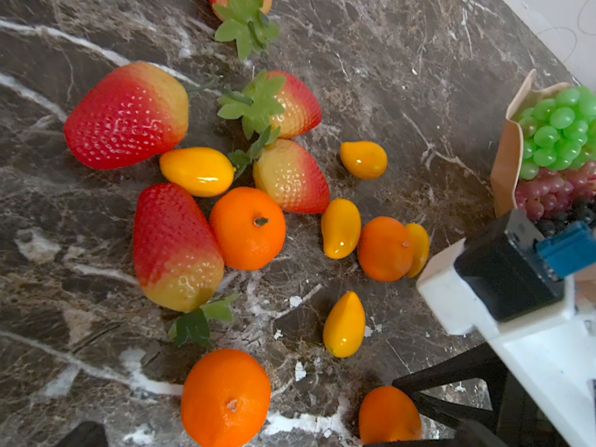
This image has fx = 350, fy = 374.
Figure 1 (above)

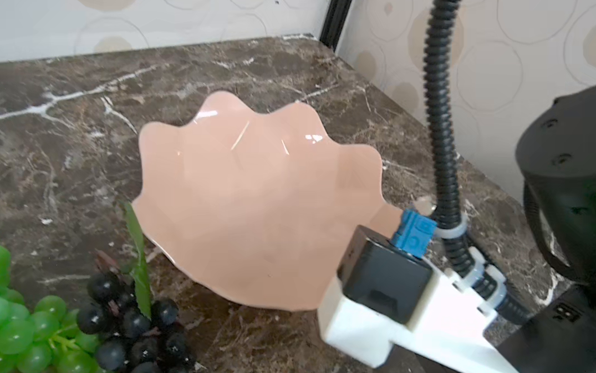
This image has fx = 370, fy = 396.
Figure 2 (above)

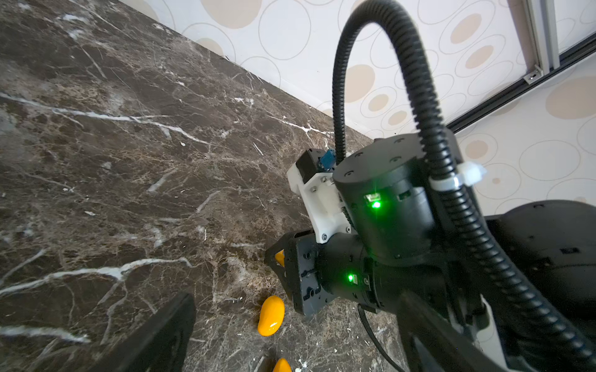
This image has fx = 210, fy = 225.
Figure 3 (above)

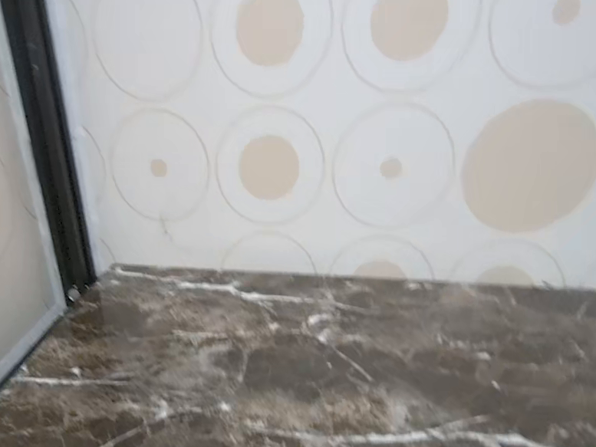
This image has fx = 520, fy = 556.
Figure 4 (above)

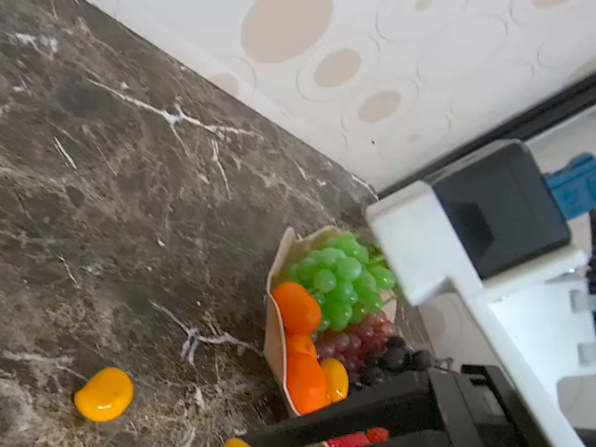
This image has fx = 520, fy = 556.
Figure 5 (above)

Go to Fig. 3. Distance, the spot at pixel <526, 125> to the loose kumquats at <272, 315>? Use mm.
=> I'd say 848 mm.
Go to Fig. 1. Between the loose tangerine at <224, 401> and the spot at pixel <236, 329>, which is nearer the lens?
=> The loose tangerine at <224, 401> is closer.
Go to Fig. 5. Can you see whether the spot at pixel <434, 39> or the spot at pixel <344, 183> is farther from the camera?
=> I'd go with the spot at pixel <344, 183>.
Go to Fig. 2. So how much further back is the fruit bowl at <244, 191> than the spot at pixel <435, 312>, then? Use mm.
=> I'd say 247 mm.
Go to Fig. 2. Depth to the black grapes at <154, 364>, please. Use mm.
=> Maybe 229 mm.
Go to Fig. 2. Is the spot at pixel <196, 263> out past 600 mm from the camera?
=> No.
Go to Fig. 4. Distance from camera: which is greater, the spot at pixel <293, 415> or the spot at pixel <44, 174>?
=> My answer is the spot at pixel <44, 174>.
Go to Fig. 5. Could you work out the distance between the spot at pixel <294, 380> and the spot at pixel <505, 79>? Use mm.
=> Close to 601 mm.
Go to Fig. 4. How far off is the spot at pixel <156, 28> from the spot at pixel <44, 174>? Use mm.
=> Just about 173 mm.
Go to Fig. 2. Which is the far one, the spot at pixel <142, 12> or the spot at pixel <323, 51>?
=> It's the spot at pixel <323, 51>.
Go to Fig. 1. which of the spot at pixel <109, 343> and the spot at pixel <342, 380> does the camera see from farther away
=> The spot at pixel <342, 380> is the farther one.
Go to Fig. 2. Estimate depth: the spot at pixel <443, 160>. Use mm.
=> Looks like 153 mm.
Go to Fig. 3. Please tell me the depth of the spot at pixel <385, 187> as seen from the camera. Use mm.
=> 108 mm from the camera.
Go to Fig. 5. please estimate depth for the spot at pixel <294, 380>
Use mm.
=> 396 mm.
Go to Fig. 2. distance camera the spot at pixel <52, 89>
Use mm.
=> Depth: 443 mm.
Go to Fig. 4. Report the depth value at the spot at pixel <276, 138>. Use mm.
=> Estimated at 510 mm.
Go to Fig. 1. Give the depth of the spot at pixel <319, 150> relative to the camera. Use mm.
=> The depth is 267 mm.
